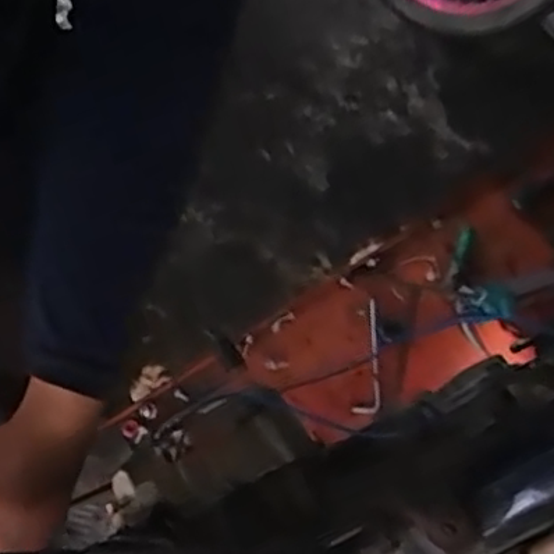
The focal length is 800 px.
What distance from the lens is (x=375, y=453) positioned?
1.776 ft

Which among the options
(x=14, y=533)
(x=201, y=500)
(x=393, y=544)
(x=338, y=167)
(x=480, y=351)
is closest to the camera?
(x=14, y=533)

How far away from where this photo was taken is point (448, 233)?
3.555ft

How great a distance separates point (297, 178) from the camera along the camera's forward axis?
5.150ft

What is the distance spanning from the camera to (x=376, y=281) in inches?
40.37

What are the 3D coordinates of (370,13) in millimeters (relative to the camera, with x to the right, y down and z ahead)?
(193, -562, 1782)

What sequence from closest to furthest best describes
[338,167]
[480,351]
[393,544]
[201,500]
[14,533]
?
1. [14,533]
2. [393,544]
3. [201,500]
4. [480,351]
5. [338,167]

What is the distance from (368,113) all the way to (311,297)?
75.0 cm

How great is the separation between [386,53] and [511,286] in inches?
32.16

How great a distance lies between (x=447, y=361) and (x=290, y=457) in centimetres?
49.2

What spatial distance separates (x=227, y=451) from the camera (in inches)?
21.06

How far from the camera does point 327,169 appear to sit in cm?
159.1

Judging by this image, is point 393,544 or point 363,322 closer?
point 393,544

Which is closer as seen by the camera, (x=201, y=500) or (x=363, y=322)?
(x=201, y=500)

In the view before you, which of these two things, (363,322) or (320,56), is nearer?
(363,322)

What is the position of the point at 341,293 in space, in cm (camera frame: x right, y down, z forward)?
(7.8, 2.1, 102.5)

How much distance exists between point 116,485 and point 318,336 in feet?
1.70

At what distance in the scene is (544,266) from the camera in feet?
3.55

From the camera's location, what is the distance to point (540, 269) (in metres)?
1.08

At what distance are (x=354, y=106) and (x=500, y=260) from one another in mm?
725

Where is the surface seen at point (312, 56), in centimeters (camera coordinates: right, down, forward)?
(6.6, -45.0, 168.3)

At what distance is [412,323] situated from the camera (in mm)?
1003

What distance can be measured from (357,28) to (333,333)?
98.6 cm
